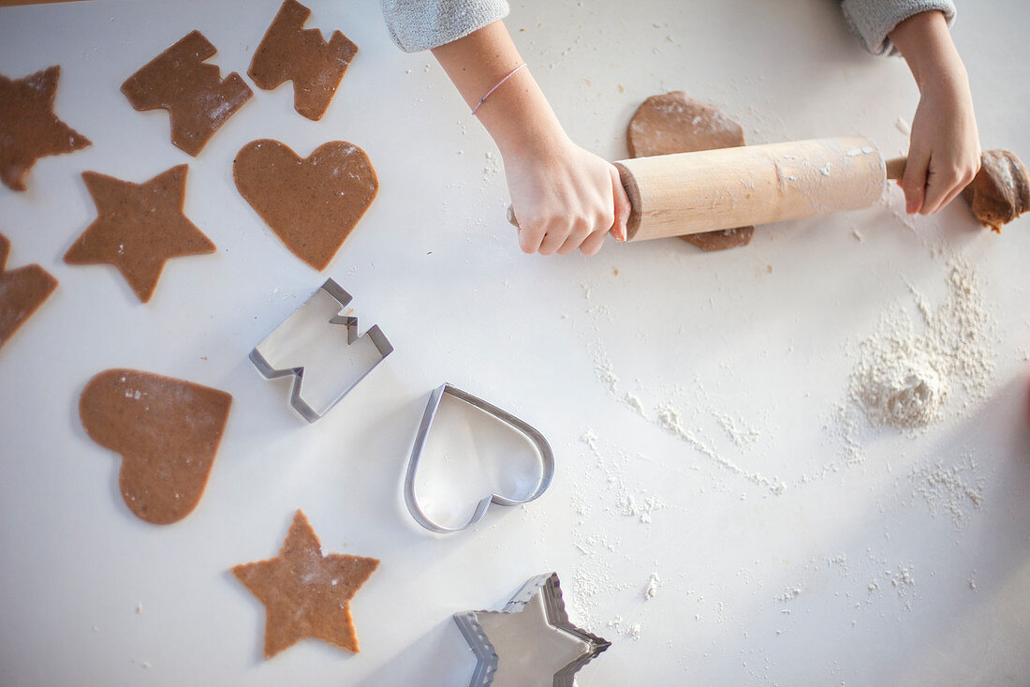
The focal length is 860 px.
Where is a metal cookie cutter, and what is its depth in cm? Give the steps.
Pixel: (492, 498)
Opposite edges: (404, 477), (549, 443)
Apparent span = √((549 − 404)² + (477 − 443)²) = 149 px
True span ≈ 8.2 cm
Depth = focal length × true span / apparent span = 860 × 8.2 / 149 = 47.3 cm
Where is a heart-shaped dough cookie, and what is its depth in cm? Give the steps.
Pixel: (156, 438)
Opposite edges: (115, 369), (196, 505)
Apparent span = √((196 − 115)² + (505 − 369)²) = 158 px
True span ≈ 8.4 cm
Depth = focal length × true span / apparent span = 860 × 8.4 / 158 = 45.7 cm
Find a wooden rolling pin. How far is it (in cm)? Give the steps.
Pixel: (747, 186)
Opposite edges: (508, 215), (883, 168)
Apparent span = √((883 − 508)² + (215 − 168)²) = 378 px
True span ≈ 21.8 cm
Depth = focal length × true span / apparent span = 860 × 21.8 / 378 = 49.6 cm
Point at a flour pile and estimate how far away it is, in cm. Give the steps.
Pixel: (926, 356)
Opposite edges: (868, 418), (981, 300)
Apparent span = √((981 − 868)² + (418 − 300)²) = 163 px
True span ≈ 10.5 cm
Depth = focal length × true span / apparent span = 860 × 10.5 / 163 = 55.4 cm
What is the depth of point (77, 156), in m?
0.475
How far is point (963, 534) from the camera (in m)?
0.548
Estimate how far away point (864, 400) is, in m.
0.539
